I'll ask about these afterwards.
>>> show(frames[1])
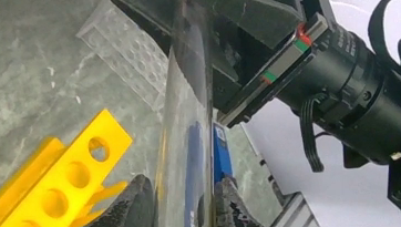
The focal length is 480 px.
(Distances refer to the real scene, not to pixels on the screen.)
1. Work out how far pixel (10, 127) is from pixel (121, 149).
114 millimetres
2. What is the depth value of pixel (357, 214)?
753 millimetres
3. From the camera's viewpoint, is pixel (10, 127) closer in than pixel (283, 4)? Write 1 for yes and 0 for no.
0
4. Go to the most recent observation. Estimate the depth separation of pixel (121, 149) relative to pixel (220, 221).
304 millimetres
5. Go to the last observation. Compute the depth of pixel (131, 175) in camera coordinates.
533 millimetres
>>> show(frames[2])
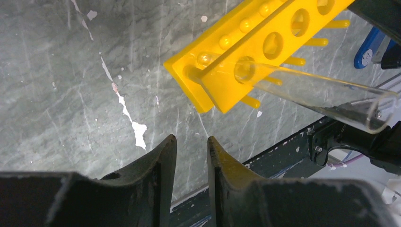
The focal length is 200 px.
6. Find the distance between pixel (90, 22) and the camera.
184 millimetres
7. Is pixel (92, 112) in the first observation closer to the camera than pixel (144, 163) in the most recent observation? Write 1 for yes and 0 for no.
0
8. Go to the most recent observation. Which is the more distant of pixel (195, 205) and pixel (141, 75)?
pixel (195, 205)
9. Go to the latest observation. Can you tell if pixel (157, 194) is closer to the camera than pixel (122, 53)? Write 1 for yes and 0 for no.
1
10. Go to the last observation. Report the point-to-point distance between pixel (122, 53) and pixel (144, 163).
149 millimetres
